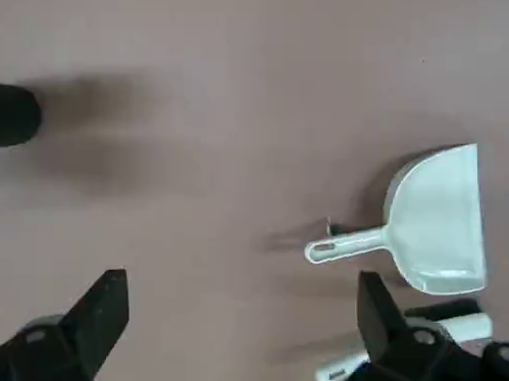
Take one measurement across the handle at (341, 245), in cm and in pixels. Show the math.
Actual span ≈ 11.9 cm
Edge pixels: (305, 254), (385, 236)
Apparent span = √((385 - 305)² + (254 - 236)²) = 82 px
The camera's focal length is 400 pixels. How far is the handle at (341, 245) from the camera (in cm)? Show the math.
Distance = focal length × actual span / apparent span = 400 × 11.9 / 82 = 58.0 cm
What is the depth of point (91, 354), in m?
0.12
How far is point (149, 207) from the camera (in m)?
0.63
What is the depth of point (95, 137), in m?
0.62
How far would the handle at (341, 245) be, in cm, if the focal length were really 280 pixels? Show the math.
Distance = focal length × actual span / apparent span = 280 × 11.9 / 82 = 40.6 cm
